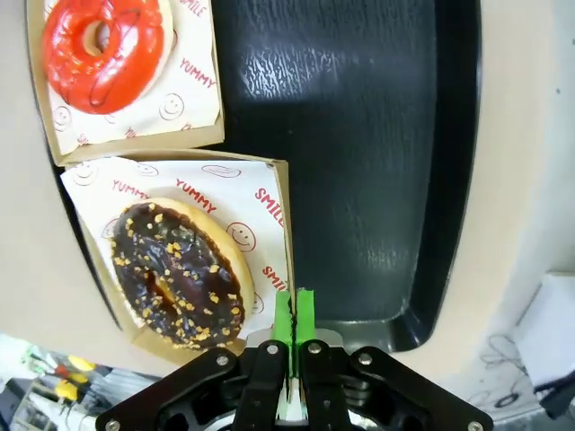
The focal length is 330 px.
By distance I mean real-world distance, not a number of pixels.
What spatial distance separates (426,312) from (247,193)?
0.189 m

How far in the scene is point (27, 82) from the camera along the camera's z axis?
0.599 ft

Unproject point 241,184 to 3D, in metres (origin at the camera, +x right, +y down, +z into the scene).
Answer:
(-0.021, -0.016, 0.131)

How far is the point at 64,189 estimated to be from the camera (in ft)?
0.667

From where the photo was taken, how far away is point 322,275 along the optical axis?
24.9 centimetres

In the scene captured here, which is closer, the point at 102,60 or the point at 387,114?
the point at 102,60

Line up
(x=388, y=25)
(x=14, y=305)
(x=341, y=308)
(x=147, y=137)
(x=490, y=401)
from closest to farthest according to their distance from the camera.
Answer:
(x=388, y=25) → (x=147, y=137) → (x=341, y=308) → (x=14, y=305) → (x=490, y=401)

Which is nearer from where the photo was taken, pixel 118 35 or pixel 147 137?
pixel 118 35

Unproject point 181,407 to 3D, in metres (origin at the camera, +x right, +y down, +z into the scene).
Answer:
(-0.032, 0.053, 0.080)

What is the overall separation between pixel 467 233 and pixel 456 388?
2.168m

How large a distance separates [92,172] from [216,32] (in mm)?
107

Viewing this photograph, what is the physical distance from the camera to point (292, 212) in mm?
223

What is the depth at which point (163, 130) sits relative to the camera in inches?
7.24

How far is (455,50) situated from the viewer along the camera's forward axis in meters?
0.152

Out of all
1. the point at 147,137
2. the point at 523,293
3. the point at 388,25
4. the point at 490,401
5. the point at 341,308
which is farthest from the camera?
the point at 490,401

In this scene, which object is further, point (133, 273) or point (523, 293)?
point (523, 293)

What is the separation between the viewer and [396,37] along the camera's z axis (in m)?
0.162

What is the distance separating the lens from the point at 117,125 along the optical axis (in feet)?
0.606

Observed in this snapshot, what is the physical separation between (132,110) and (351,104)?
13.6 centimetres

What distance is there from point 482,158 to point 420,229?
6.9cm

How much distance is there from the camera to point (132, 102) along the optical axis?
6.45 inches

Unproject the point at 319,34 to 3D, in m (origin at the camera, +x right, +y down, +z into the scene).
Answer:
(0.016, -0.108, 0.165)

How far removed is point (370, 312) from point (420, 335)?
0.048m
